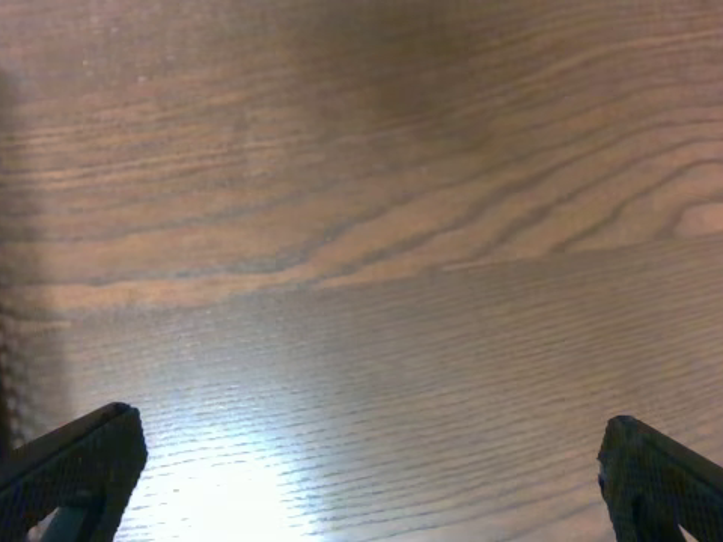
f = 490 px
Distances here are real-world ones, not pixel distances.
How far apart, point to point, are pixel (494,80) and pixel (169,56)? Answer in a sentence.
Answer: The real-world distance between pixel (494,80) and pixel (169,56) is approximately 19.1 centimeters.
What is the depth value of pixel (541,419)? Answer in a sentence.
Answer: Relative to the camera, pixel (541,419) sits at a depth of 29.1 centimeters.
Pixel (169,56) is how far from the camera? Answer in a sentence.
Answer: The distance between the lens and pixel (169,56) is 28.2 centimeters.
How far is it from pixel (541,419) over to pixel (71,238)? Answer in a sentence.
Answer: The Euclidean distance from pixel (541,419) to pixel (71,238) measures 29.4 centimeters.
